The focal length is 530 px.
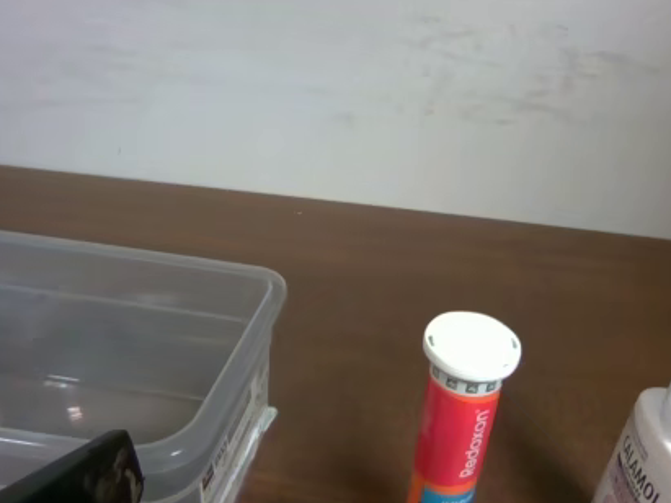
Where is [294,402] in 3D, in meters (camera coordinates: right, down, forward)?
(-0.025, 0.098, 0.345)

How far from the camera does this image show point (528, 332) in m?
0.419

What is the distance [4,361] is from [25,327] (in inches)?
1.42

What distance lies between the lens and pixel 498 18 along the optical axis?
1.692 ft

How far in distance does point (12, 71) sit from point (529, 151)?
0.582 meters

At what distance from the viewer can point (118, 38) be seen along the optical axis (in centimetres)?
59.5

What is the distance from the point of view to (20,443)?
18.9cm

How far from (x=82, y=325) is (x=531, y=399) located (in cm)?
29.0

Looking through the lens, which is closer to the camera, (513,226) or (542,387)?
(542,387)

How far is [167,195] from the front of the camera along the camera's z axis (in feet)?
2.063

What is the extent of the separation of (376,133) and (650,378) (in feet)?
1.211

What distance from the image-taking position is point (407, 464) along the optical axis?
0.987 feet

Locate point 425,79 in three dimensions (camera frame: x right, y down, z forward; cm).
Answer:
(9.6, -18.2, 55.7)

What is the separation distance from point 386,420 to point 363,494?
0.056m

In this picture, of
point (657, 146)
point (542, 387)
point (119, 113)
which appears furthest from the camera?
point (119, 113)

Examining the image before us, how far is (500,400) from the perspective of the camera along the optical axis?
34.7 centimetres

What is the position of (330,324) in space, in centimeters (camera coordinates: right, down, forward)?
(-0.3, 5.8, 42.1)

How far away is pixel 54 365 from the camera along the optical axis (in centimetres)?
35.0

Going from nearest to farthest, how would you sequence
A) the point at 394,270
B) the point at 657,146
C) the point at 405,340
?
the point at 405,340, the point at 394,270, the point at 657,146

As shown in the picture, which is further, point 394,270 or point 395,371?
point 394,270

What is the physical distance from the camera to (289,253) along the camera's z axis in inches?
20.44

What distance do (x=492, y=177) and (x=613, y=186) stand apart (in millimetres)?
137

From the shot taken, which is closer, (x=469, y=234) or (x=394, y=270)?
(x=394, y=270)
